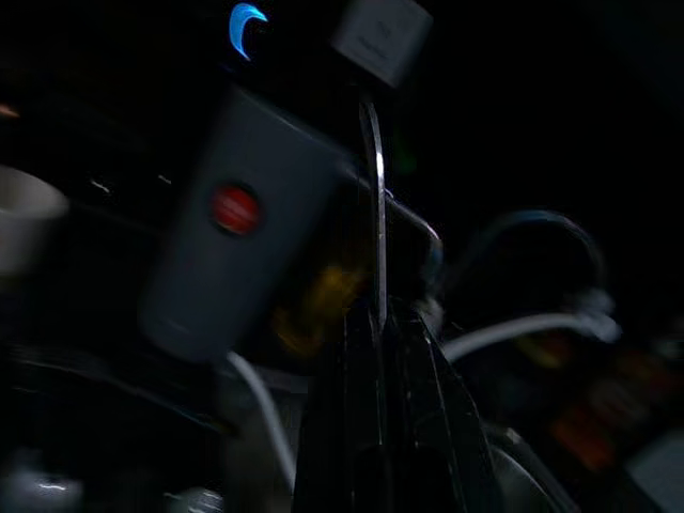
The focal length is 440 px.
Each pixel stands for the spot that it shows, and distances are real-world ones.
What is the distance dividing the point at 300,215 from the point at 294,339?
194 millimetres

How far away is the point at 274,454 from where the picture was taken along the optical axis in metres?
0.436

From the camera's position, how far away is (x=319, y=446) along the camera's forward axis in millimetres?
68

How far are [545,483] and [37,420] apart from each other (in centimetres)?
62.5

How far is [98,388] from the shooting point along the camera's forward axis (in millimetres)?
327

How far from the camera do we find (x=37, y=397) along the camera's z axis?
0.290 meters

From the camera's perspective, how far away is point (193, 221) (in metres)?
0.348

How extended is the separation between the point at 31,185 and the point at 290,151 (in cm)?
24.7

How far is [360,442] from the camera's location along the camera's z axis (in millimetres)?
66

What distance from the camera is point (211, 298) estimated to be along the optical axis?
0.369 m

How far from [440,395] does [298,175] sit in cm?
27.6

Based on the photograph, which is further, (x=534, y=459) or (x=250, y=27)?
(x=534, y=459)

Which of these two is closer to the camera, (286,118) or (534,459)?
(286,118)

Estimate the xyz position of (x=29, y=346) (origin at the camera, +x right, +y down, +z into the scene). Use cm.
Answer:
(-23.6, 7.0, 32.1)

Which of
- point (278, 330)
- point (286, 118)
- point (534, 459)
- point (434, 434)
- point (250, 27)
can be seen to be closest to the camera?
point (434, 434)

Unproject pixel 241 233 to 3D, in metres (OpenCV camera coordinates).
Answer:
(-0.083, -0.016, 0.343)

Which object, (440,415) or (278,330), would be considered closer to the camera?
(440,415)

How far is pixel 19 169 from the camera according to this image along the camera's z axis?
40.5cm

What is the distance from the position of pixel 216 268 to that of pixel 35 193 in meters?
0.181

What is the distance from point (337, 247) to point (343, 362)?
384 mm

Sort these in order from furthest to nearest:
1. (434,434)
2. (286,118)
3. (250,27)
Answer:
(250,27) > (286,118) > (434,434)

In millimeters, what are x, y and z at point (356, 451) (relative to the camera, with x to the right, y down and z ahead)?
(2, 30, 65)

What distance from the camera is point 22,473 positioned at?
0.237 m
